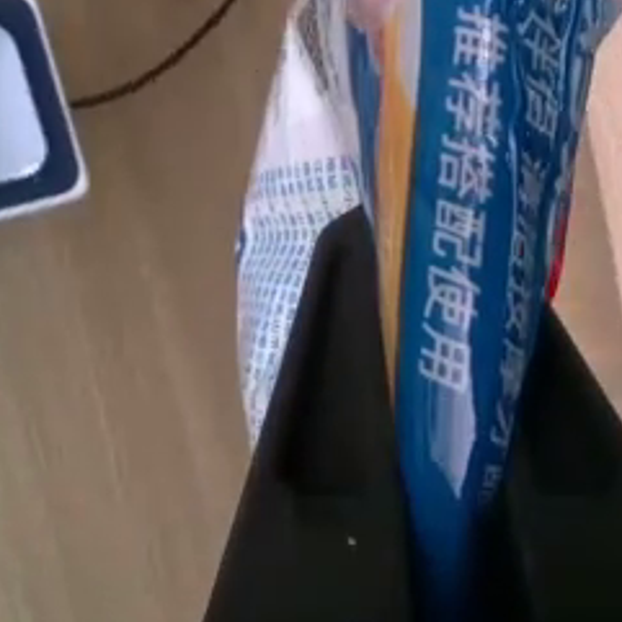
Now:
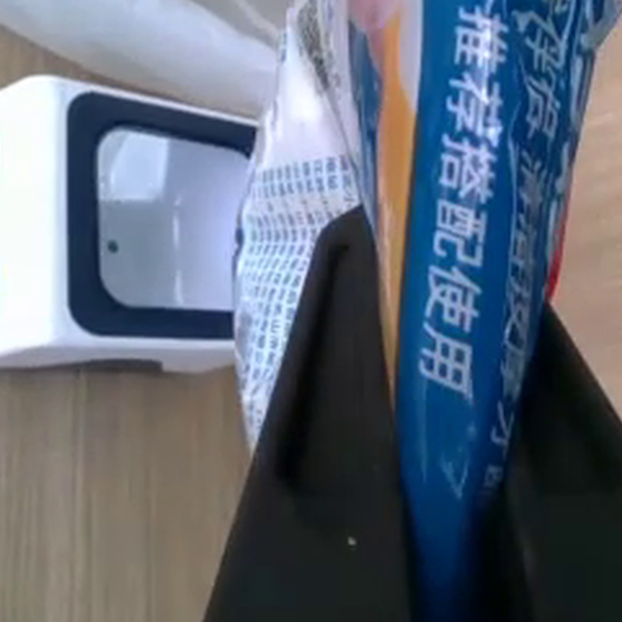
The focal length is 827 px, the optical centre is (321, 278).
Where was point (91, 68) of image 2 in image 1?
out of view
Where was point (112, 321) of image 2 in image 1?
out of view
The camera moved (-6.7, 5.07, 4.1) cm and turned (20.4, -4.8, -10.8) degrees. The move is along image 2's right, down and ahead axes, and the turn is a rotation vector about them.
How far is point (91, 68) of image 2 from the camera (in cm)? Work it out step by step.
Match in image 1: out of view, so can't triangulate
Estimated depth ≈ 34.9 cm
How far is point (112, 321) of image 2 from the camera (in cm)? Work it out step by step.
Match in image 1: out of view, so can't triangulate
Estimated depth ≈ 29.7 cm
